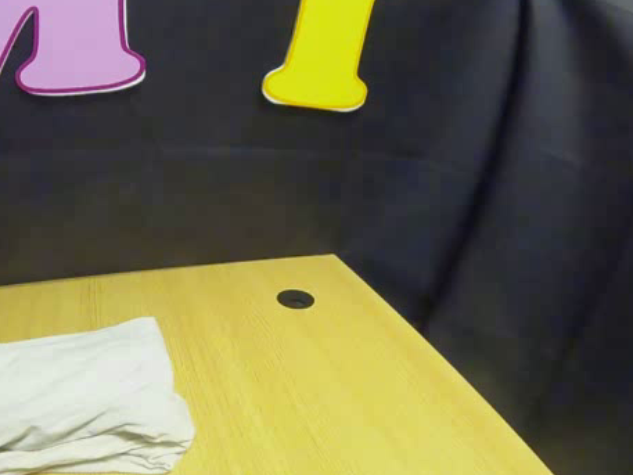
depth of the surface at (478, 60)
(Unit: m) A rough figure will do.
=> Estimated at 0.67 m.
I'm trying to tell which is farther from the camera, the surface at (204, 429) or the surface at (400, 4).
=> The surface at (400, 4) is the more distant one.
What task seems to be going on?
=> The robot may be about to handle or fold the white cloth on the table.
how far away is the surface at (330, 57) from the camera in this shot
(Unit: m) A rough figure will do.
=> Maybe 0.56 m.
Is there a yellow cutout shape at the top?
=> Yes, there is.
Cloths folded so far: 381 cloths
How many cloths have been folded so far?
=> 381 cloths
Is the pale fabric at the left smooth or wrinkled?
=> Wrinkled.
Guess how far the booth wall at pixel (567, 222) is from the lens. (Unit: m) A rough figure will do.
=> Estimated at 0.68 m.
